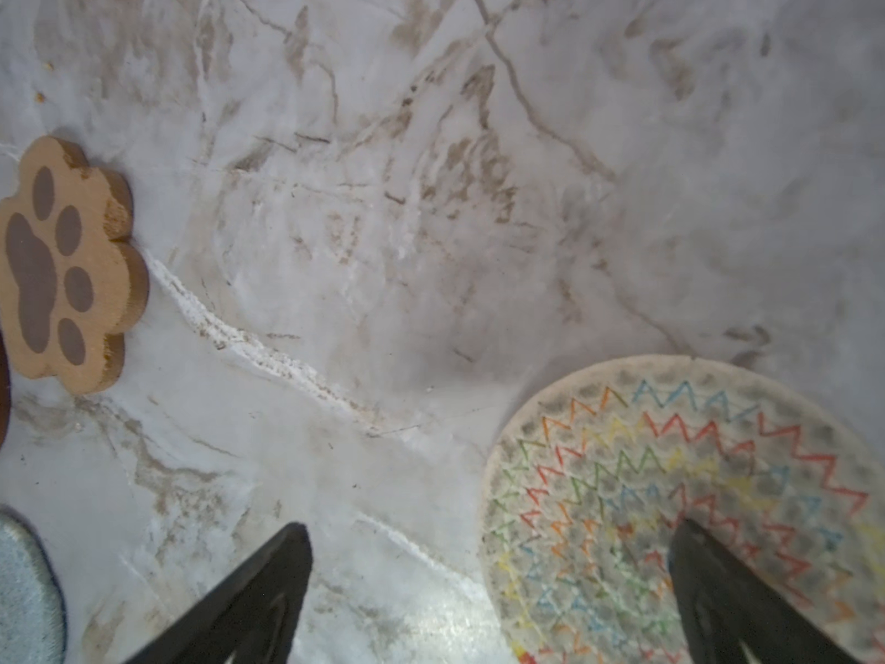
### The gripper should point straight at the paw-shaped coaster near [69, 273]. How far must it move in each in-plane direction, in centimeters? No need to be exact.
20 centimeters left / 3 centimeters up

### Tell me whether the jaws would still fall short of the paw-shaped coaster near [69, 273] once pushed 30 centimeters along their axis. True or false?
false

